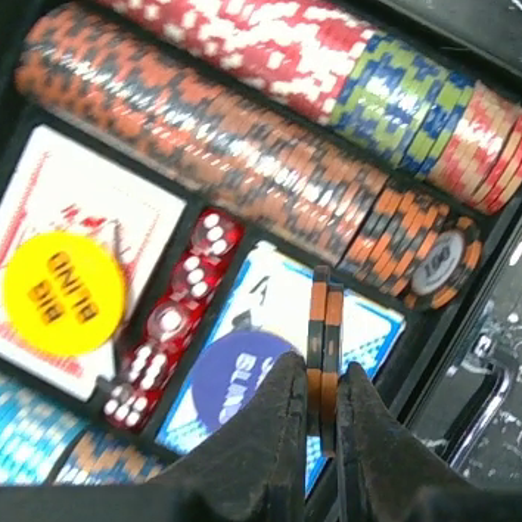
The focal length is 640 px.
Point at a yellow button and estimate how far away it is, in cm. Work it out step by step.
Pixel: (64, 275)
Edge pixels: (3, 293), (124, 293)
Size in pixels = 124 - 3 = 121 px
Real size ≈ 4.7 cm
Depth = focal length * real size / size in pixels = 640 * 4.7 / 121 = 24.9 cm
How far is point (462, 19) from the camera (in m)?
0.259
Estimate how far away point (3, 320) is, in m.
0.255
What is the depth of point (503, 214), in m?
0.226
